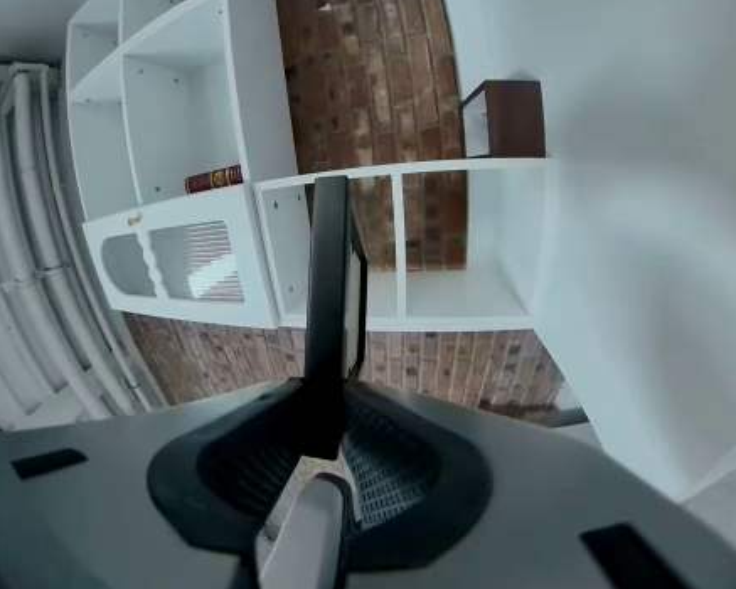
[INFO] the red book depth (from camera): 46 cm
[INFO] the surface at (507,116) depth: 32 cm
[INFO] distant one of the surface at (376,249), the surface at (214,211): The surface at (376,249)
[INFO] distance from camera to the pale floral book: Not in the image
